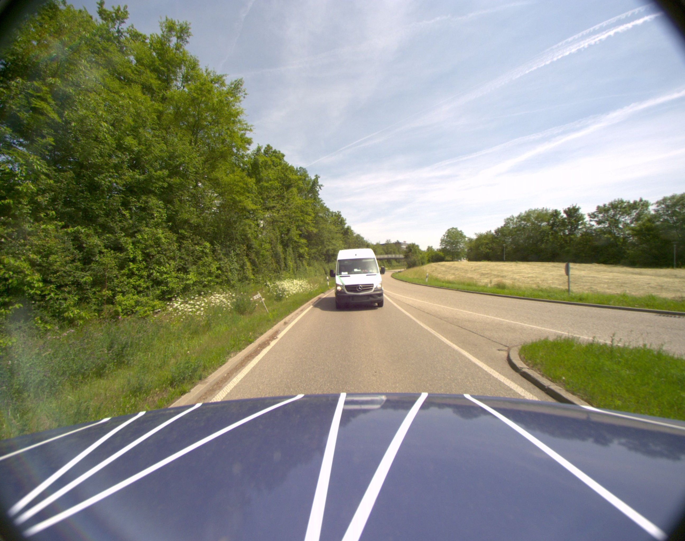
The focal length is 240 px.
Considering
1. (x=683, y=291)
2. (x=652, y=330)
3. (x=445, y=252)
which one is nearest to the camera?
(x=652, y=330)

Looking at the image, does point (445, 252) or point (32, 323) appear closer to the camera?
point (32, 323)

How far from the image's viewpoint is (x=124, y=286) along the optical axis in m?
7.59

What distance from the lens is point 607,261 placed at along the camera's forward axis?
3679 cm

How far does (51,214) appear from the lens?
20.5 ft

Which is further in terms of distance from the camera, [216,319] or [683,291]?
[683,291]

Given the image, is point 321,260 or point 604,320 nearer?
point 604,320

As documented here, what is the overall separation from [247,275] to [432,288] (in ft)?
45.2

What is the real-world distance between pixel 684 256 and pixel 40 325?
173 ft

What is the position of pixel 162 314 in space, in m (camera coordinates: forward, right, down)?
(8.46, -6.38, 1.45)

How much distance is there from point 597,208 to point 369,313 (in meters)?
52.4

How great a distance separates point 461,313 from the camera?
854 centimetres

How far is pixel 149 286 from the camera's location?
27.7 ft

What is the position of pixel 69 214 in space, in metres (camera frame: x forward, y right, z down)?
(6.46, -7.36, -1.56)

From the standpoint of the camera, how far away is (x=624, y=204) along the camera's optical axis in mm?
37787

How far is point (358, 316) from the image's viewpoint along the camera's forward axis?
856cm

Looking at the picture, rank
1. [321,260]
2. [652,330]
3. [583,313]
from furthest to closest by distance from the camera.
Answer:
1. [321,260]
2. [583,313]
3. [652,330]

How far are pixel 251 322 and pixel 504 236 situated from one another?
243 feet

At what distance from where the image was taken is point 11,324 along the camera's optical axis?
17.5ft

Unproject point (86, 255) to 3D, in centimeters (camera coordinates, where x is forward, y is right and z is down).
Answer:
(656, -701, -50)

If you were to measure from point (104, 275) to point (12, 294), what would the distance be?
181 cm

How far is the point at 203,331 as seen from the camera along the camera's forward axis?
691 centimetres

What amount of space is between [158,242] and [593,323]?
46.5 feet
